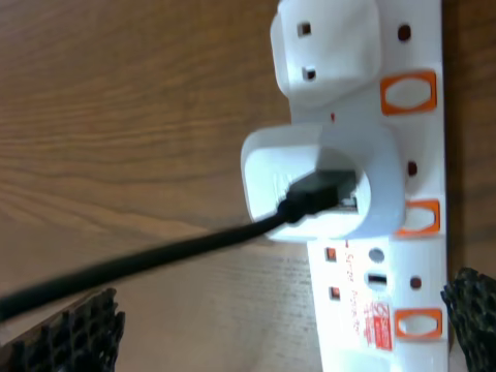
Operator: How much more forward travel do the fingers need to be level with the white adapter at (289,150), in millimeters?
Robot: Approximately 50 millimeters
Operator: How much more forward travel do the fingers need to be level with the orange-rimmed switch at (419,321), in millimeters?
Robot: Approximately 46 millimeters
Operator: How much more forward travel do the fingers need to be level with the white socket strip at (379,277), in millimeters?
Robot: Approximately 56 millimeters
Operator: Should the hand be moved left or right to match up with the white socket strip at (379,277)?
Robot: Right
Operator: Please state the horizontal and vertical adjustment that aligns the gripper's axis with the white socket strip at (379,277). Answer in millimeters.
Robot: 52 millimeters to the right, then 36 millimeters down
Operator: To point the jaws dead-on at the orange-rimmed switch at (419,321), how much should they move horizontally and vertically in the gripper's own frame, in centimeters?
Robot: 7.1 centimeters to the right, then 5.4 centimeters down
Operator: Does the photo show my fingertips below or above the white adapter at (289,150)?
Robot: Below
